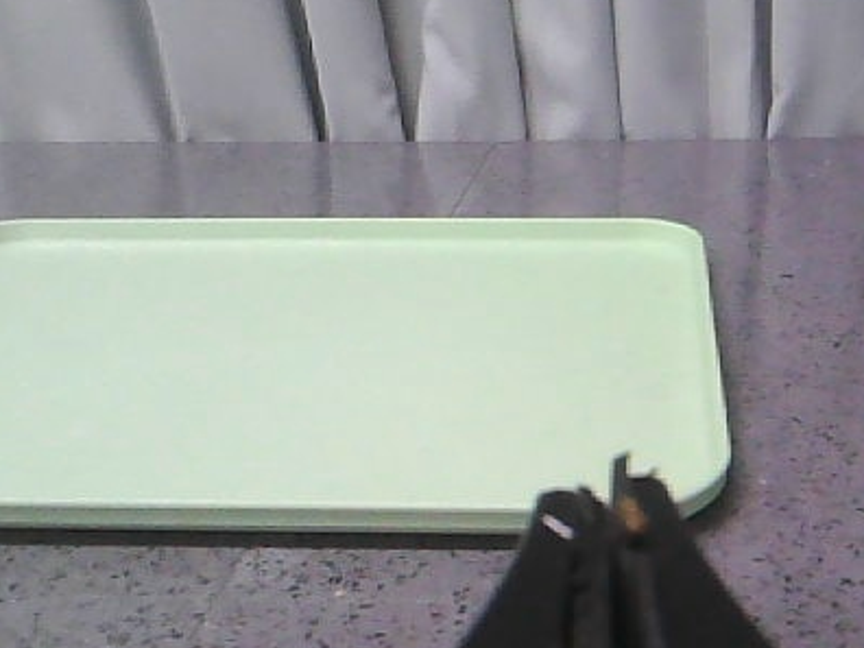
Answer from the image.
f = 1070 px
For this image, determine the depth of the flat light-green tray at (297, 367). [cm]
40.7 cm.
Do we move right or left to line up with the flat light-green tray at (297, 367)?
Left.
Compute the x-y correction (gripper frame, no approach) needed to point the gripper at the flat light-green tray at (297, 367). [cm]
11.3 cm left, 10.5 cm down.
